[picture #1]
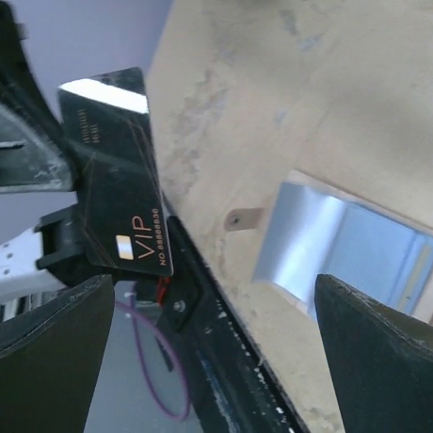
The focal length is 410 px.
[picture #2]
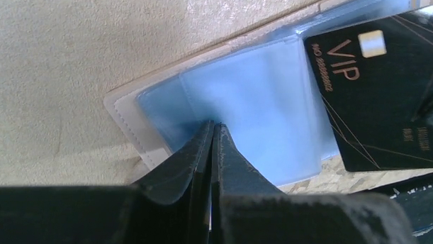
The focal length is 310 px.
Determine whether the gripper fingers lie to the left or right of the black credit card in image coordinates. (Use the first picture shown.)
right
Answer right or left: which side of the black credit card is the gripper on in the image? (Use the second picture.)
left
